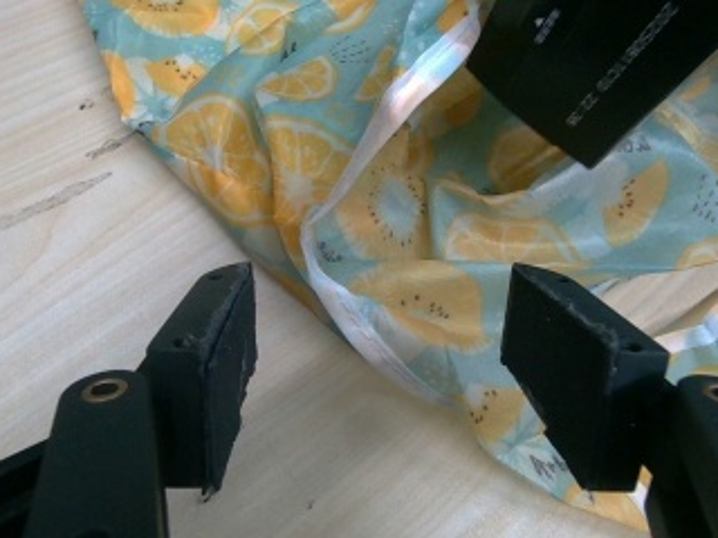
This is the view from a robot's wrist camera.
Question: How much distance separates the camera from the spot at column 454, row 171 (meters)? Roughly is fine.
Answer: 0.17 metres

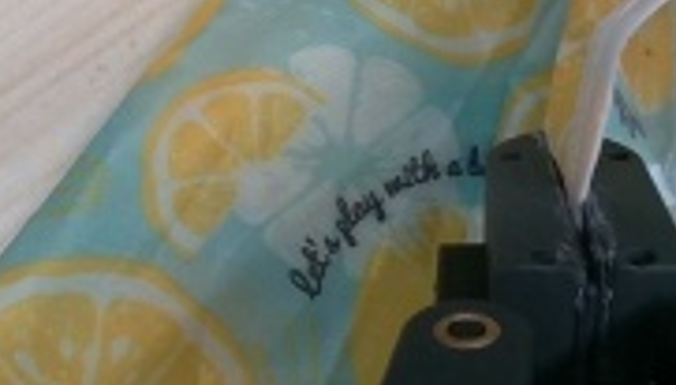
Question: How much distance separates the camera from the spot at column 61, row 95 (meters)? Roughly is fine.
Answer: 0.16 metres

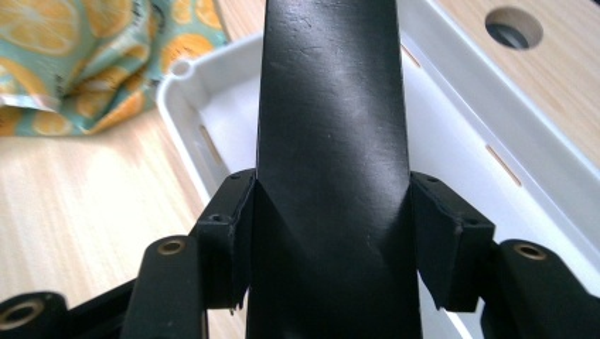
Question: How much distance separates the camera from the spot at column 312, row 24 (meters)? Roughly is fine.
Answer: 0.11 metres

